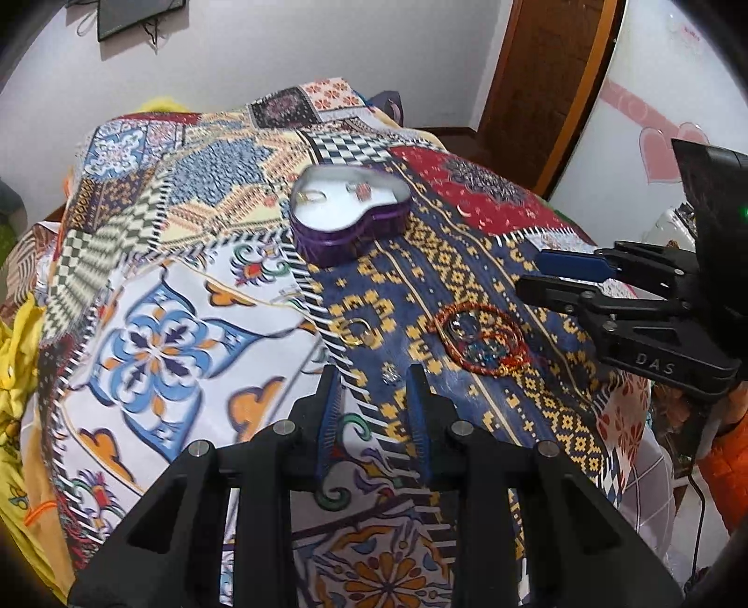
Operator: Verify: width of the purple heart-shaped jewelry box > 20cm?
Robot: no
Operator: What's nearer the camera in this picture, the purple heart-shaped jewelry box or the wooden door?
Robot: the purple heart-shaped jewelry box
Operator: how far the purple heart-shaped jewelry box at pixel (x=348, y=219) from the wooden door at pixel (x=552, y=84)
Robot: 191cm
